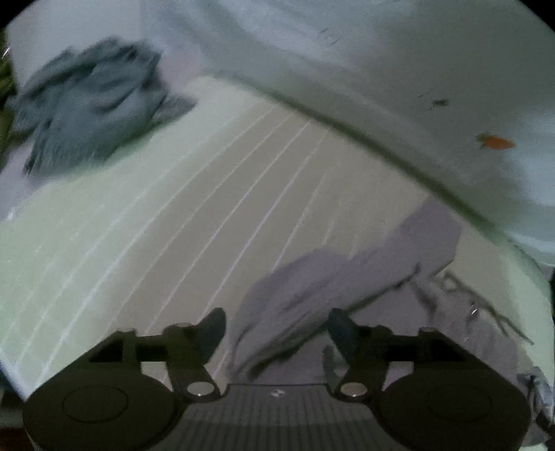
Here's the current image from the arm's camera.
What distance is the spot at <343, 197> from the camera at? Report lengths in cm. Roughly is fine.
Around 35cm.

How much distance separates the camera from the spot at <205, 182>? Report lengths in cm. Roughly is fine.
The camera is 32cm from the spot at <205, 182>.

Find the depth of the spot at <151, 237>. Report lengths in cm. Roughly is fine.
Depth: 26cm.

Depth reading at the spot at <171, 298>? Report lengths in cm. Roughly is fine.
Somewhere near 23cm.

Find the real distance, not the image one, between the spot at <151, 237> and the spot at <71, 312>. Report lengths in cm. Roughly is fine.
Close to 12cm.

